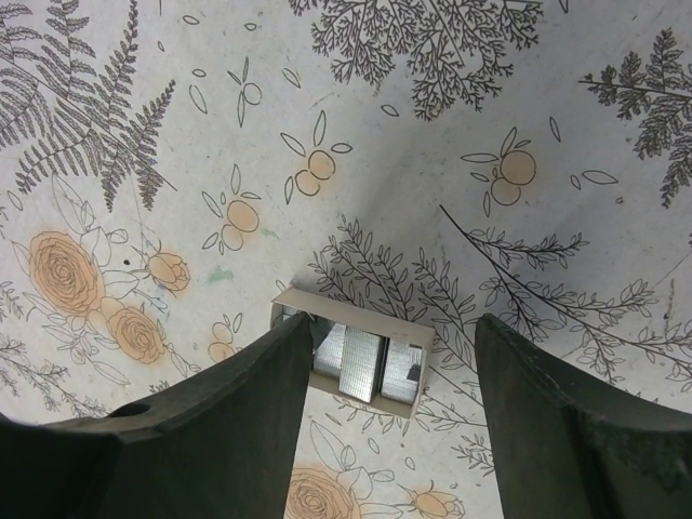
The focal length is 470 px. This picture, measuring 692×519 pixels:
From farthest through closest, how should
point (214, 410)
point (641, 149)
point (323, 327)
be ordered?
point (323, 327), point (641, 149), point (214, 410)

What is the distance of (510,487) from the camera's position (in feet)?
0.33

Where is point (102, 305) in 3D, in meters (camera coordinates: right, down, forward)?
(-0.104, 0.020, 0.213)

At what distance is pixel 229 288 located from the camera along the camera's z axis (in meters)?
0.18

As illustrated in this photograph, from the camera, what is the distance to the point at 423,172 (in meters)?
0.14

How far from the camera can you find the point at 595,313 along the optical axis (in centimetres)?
13.3

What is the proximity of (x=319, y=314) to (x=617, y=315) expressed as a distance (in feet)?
0.31

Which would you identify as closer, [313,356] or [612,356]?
[612,356]

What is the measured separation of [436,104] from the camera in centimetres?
13.2

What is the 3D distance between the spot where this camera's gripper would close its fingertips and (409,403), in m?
0.04

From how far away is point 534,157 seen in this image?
12.6 cm

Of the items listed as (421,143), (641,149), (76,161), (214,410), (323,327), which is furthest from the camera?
(76,161)

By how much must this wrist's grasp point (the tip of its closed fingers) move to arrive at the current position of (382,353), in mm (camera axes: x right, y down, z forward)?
(-3, 11, 8)

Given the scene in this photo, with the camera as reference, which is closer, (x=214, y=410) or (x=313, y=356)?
(x=214, y=410)

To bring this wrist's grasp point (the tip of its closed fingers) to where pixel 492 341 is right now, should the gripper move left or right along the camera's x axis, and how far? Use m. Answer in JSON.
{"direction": "right", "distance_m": 0.023}

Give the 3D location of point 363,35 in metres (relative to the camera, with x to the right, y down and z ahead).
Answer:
(0.005, -0.064, 0.134)

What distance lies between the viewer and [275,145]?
0.512ft

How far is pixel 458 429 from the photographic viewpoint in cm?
16.5

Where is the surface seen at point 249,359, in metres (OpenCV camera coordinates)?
(-0.021, 0.022, 0.104)

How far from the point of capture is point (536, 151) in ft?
0.41

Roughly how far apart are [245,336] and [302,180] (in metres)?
0.07

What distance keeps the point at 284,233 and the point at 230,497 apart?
0.323 ft

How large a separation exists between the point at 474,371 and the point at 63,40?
0.18m

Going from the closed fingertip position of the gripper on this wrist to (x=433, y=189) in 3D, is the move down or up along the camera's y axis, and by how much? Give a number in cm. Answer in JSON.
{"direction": "up", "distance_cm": 4.1}

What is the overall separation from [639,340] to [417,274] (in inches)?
2.76

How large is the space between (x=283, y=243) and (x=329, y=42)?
0.07m

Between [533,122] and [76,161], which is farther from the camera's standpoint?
[76,161]
